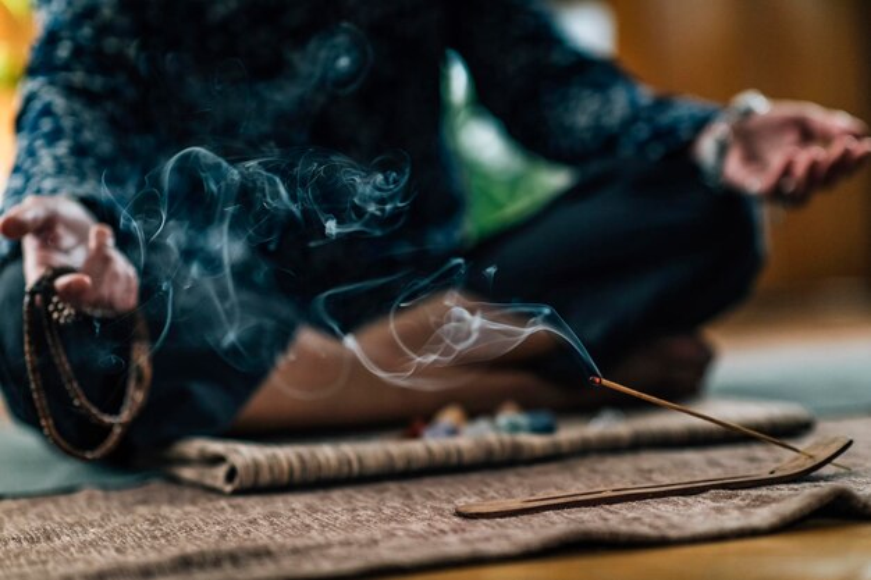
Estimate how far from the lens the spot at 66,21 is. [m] 1.44 m
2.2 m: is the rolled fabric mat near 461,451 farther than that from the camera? No
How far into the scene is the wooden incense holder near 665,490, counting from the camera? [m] 1.08 m
